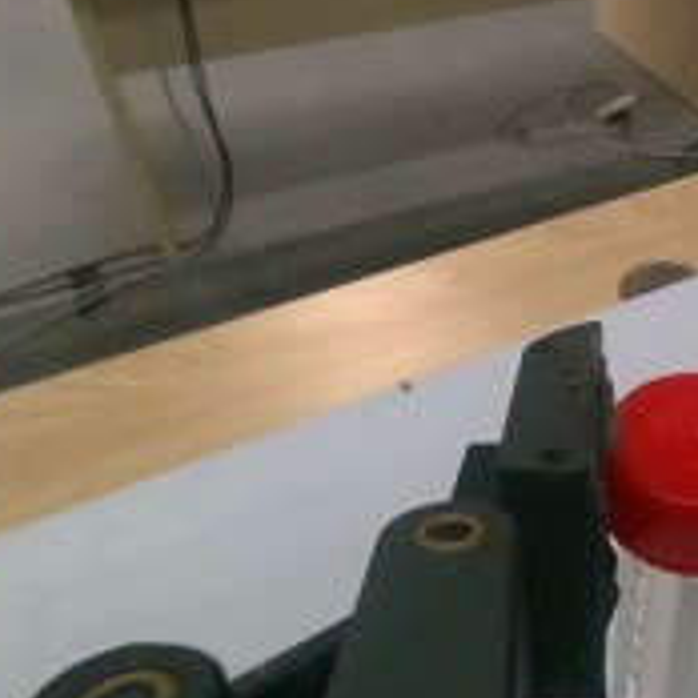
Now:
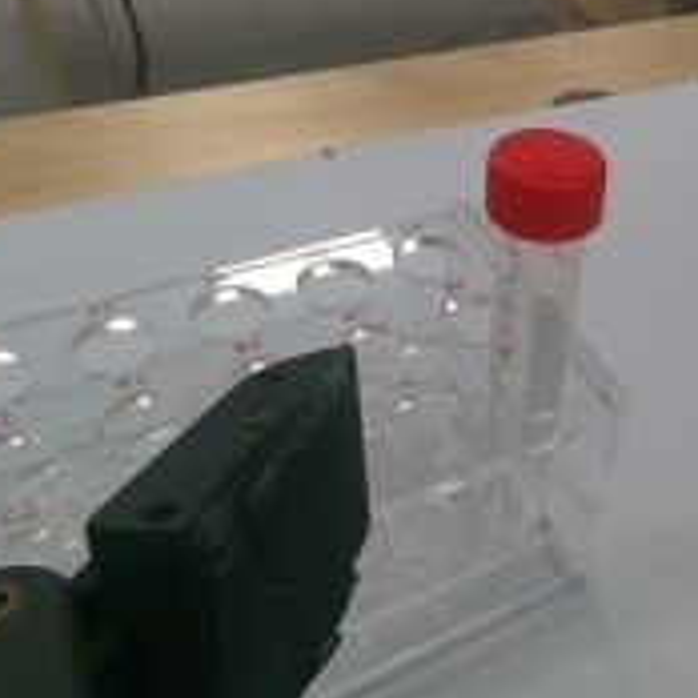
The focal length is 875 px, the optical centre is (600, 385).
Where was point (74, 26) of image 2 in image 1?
[162, 133]
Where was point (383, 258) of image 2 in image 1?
hidden
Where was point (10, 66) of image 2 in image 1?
[109, 177]
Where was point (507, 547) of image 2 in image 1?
out of view
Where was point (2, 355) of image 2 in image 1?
out of view
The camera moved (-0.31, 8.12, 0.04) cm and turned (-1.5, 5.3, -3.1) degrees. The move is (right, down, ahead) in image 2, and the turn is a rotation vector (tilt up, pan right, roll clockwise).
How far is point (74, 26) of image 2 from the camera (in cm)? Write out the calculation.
In image 1: (162, 133)
Lens distortion: too large to triangulate
Depth ≈ 167.2 cm
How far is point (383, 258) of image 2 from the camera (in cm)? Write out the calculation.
In image 1: hidden, so can't triangulate
Depth ≈ 21.2 cm
